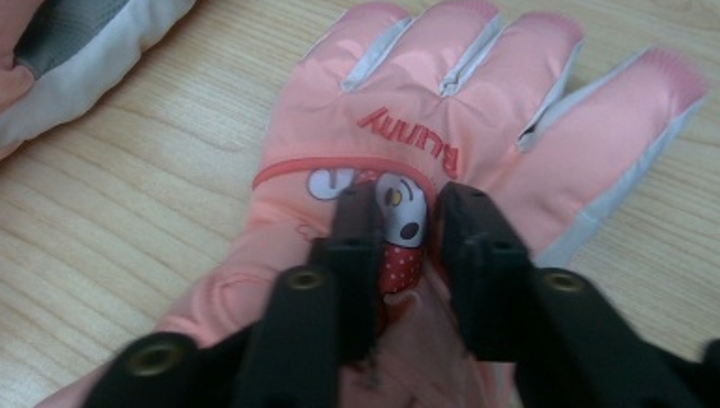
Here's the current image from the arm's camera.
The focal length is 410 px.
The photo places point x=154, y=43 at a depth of 0.145 m.
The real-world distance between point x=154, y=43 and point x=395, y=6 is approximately 0.090 m.
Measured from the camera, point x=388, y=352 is 0.088 m away.
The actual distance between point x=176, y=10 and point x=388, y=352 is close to 0.133 m.
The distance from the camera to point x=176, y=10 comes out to 0.141 m.
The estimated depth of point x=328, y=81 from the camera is 0.125 m.
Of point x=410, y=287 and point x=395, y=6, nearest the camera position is point x=410, y=287.
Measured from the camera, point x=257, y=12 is 0.164 m away.
